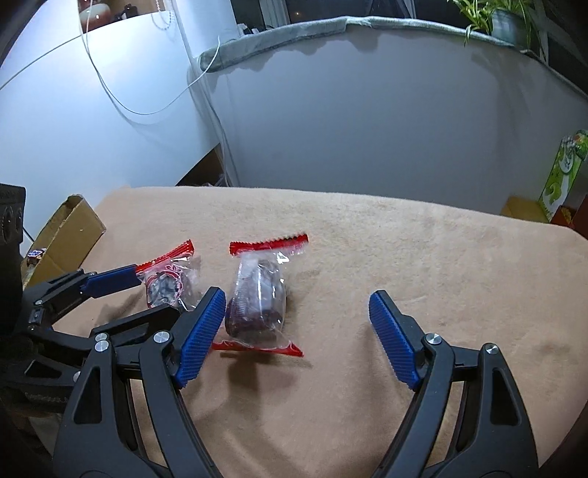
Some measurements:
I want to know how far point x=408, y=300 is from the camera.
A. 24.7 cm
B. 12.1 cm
B.

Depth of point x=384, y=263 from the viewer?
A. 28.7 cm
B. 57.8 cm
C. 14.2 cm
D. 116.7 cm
C.

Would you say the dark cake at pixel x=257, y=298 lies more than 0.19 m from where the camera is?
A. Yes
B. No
B.

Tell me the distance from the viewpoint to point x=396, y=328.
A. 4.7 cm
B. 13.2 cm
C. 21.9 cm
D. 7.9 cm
D.

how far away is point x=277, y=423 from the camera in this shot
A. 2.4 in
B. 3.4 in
B.

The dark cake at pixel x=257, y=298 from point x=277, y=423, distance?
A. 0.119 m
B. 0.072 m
B.

